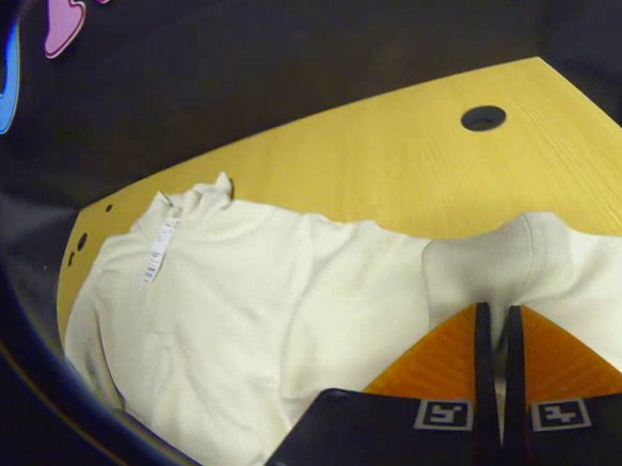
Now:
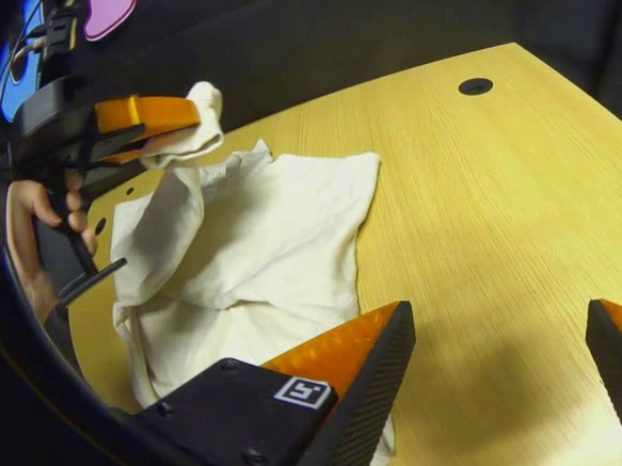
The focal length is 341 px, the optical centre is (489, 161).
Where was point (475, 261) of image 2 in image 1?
hidden
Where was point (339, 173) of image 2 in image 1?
[292, 236]
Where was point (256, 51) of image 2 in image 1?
[217, 67]
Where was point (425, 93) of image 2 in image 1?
[419, 125]
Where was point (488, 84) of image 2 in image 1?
[498, 115]
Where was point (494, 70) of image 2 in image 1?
[509, 95]
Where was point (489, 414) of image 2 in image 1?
out of view
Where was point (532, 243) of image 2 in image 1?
hidden
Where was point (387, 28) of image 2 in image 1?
[374, 37]
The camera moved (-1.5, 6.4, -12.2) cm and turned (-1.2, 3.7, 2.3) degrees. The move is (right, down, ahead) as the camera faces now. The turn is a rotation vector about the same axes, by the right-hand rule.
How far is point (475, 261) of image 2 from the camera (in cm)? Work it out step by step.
Match in image 1: hidden, so can't triangulate
Depth by eye ≈ 28.4 cm
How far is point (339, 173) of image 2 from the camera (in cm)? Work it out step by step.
Match in image 1: (292, 236)
Lens distortion: too large to triangulate
Depth by eye ≈ 38.0 cm
